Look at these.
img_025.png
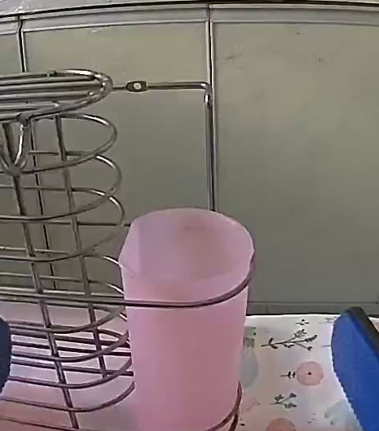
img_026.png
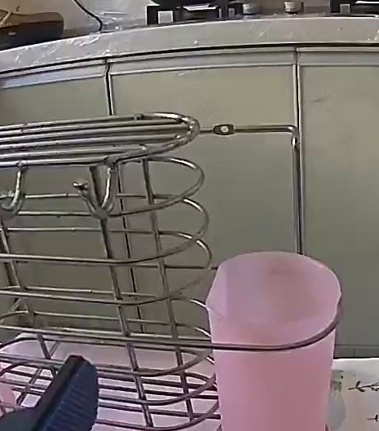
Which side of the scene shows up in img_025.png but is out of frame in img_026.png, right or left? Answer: right
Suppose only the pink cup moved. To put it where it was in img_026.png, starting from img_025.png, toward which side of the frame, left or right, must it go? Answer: right
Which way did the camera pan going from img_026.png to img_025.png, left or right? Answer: right
